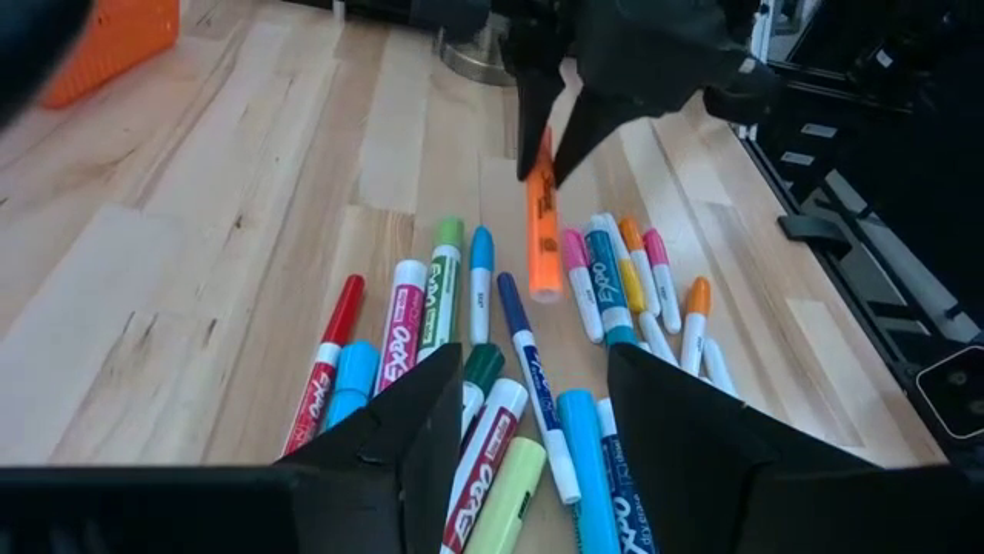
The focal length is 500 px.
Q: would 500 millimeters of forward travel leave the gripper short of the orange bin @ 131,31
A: no
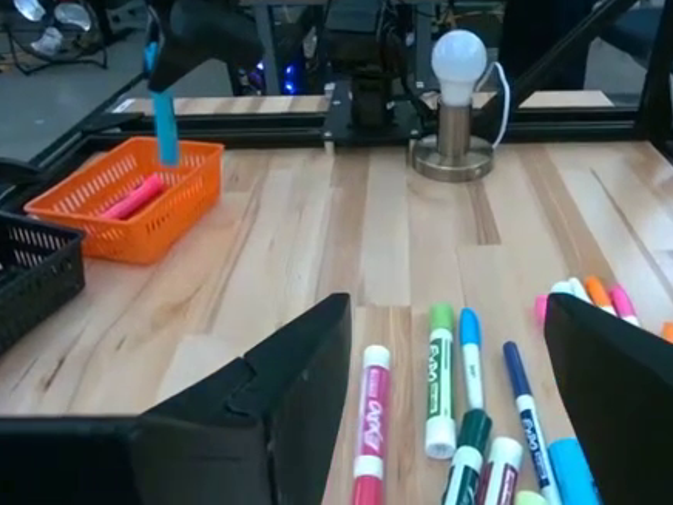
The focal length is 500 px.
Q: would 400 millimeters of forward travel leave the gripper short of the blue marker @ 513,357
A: no
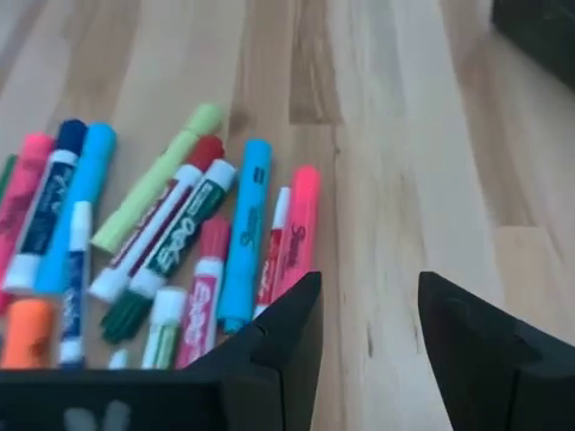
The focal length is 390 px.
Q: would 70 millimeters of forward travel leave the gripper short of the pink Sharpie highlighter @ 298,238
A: yes
